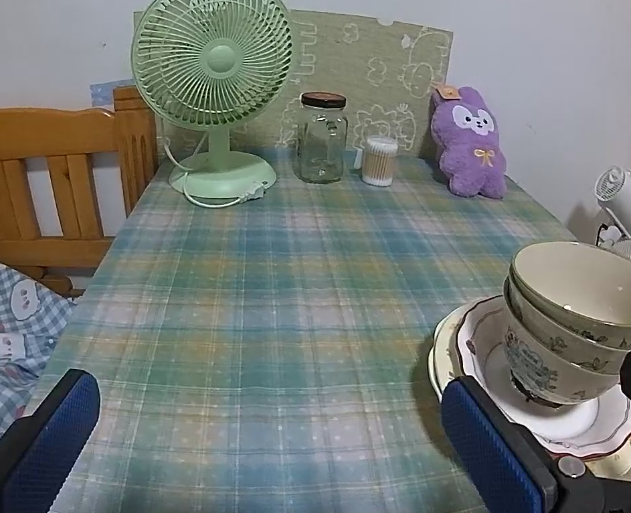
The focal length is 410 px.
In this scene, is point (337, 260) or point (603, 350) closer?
point (603, 350)

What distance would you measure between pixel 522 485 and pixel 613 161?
44.66 inches

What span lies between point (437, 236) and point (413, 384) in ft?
0.901

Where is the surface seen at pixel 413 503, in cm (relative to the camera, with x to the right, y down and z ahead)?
(6.8, 16.0, 23.0)

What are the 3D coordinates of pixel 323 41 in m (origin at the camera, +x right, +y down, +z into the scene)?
(0.023, -0.386, 0.670)

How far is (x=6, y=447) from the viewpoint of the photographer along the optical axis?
2.38 inches

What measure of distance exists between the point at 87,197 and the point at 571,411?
850mm

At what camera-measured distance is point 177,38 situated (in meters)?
0.426

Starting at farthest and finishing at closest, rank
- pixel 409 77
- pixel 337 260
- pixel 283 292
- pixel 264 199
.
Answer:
pixel 409 77 > pixel 264 199 > pixel 337 260 > pixel 283 292

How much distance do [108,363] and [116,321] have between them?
55 millimetres

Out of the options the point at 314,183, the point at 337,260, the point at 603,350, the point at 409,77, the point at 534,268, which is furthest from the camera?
the point at 409,77

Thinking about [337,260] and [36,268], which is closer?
[337,260]

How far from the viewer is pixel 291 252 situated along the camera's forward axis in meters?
0.481

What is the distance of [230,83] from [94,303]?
30.7 centimetres

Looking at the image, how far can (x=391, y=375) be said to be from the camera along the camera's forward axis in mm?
329

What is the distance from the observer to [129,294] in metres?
0.382

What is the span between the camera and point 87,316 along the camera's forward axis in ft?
1.131

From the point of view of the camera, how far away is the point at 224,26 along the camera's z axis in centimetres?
43.4

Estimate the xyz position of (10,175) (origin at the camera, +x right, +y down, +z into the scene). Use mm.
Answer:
(-634, -172, 677)

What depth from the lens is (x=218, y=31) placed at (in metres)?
0.434

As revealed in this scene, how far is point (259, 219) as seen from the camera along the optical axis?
54.2cm

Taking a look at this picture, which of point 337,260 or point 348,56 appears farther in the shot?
point 348,56

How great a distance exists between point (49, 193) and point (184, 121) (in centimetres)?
45.1
